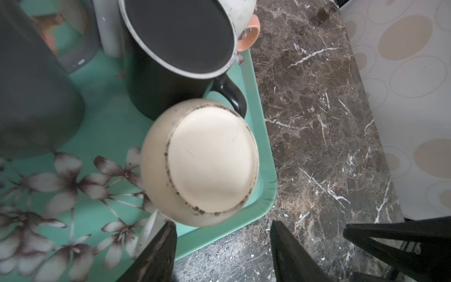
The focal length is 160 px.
**Which direction, right or left, gets the tray at pixel (88, 234) over to the black mug at pixel (180, 51)?
A) right
B) left**
A) right

**Approaching the tray at pixel (88, 234): gripper down or up in the image?
A) up
B) down**
B) down

**To bring the tray at pixel (88, 234) over to the black mug at pixel (180, 51), does the robot need to move it down or up in the image?
A) up
B) down**
A) up

